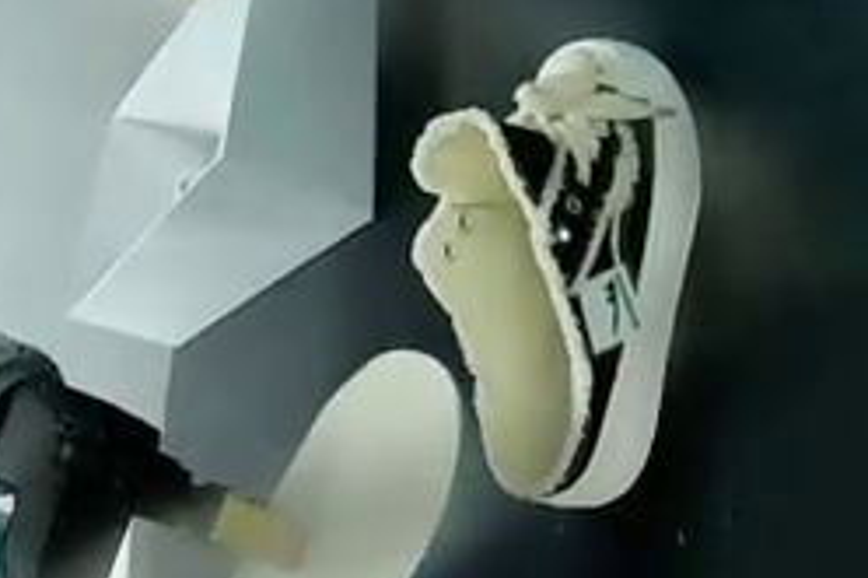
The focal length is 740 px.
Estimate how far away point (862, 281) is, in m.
0.273
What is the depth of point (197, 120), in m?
0.860
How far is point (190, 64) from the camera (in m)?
0.777
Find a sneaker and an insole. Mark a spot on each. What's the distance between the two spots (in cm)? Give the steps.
Sneaker: pixel (558, 239), depth ≈ 30.6 cm
Insole: pixel (362, 488), depth ≈ 32.6 cm
Difference in the image plane ≈ 13.7 cm
Depth difference = 32.6 − 30.6 = 2.0 cm
Total distance = √(difference in the image plane² + depth difference²) = √(13.7² + 2.0²) = 13.8 cm
